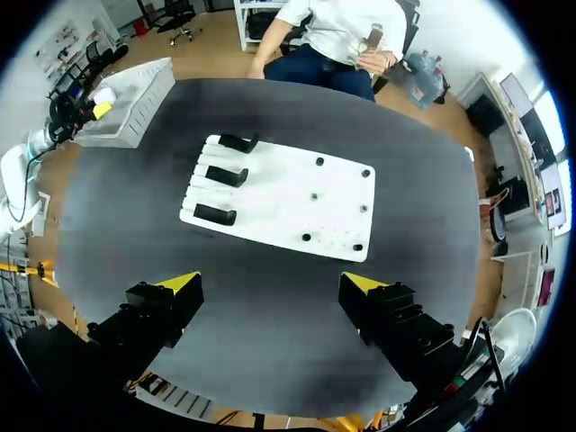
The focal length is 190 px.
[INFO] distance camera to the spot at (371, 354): 0.23 metres.
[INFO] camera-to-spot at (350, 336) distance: 0.24 metres.
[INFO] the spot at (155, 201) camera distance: 0.29 metres.
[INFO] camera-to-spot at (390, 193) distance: 0.29 metres.
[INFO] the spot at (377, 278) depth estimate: 0.26 metres.
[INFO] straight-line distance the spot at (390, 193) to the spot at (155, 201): 0.41 metres.
